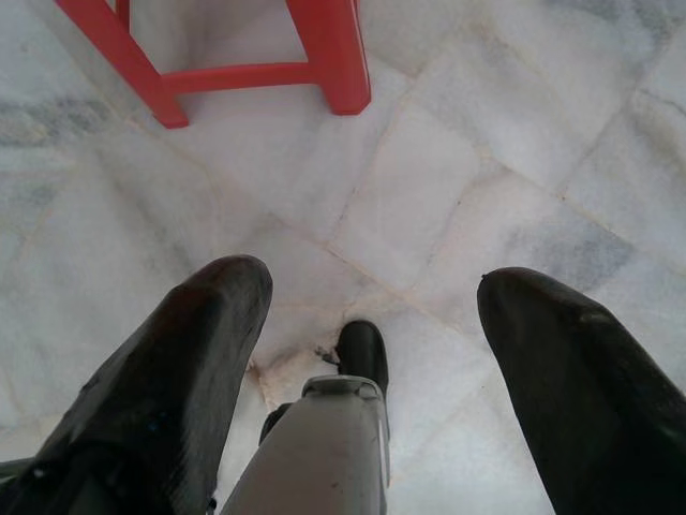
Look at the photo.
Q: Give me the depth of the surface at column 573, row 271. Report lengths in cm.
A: Close to 62.1 cm.
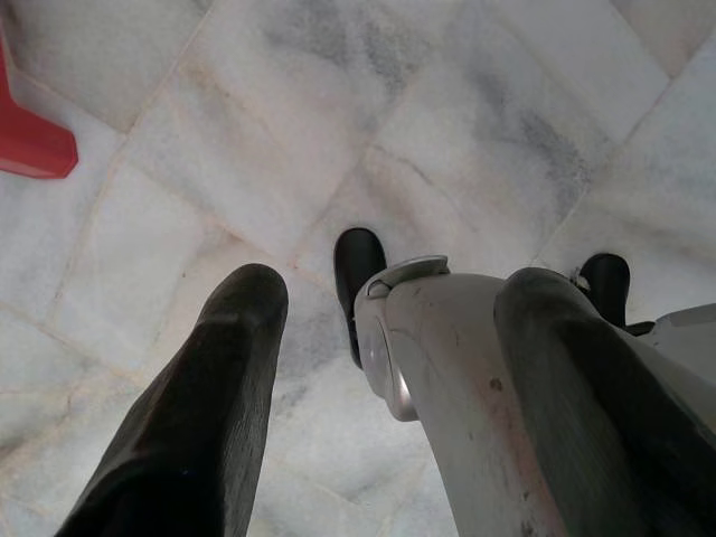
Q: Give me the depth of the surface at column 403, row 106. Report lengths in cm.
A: Close to 60.7 cm.
